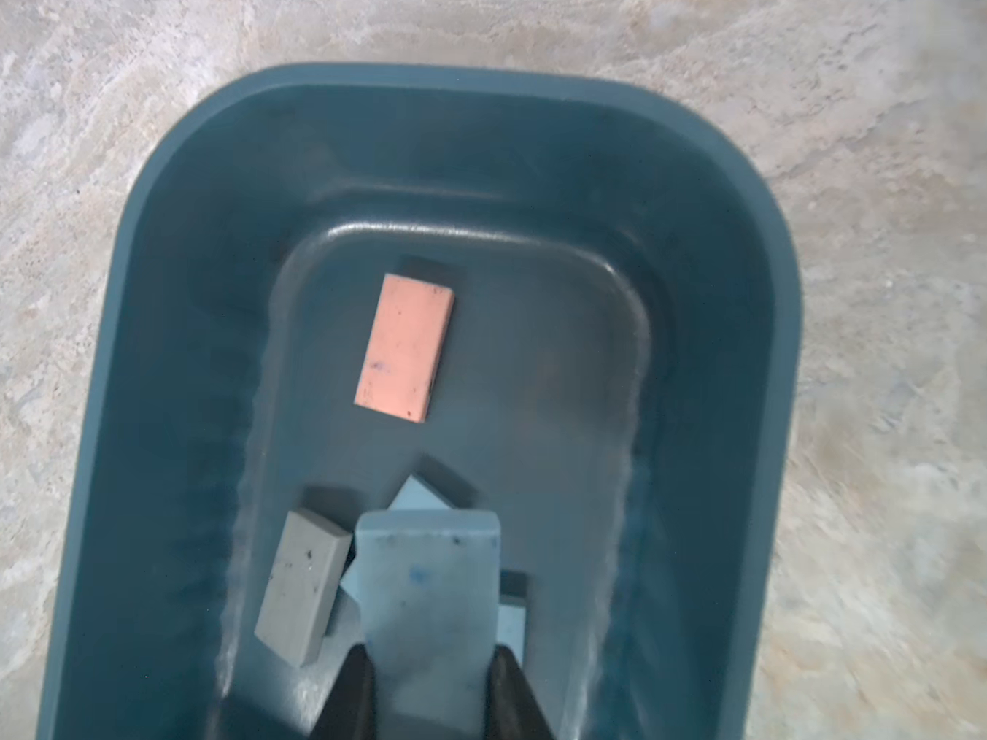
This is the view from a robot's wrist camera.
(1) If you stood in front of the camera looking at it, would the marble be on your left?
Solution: yes
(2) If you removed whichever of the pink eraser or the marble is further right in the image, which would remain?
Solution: the pink eraser
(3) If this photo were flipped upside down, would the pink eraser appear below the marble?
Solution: no
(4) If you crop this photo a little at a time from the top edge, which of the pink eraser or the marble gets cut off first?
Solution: the marble
